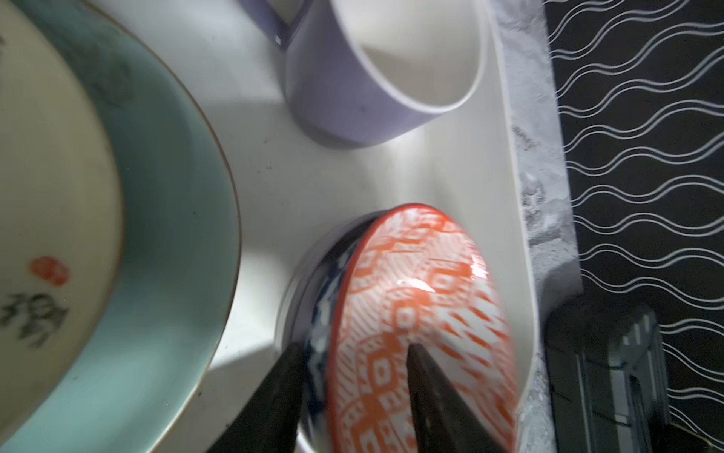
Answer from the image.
Question: Can you tell me which way the gripper should slide sideways to avoid the red-patterned bowl near (423, 282)?
Answer: Left

Question: what vertical direction in the picture gets the gripper closer to the lavender mug near (353, 98), down or up?
Answer: Up

Question: In this photo, would you say the lavender mug near (353, 98) is down or up from the red-patterned bowl near (423, 282)?
Answer: Up

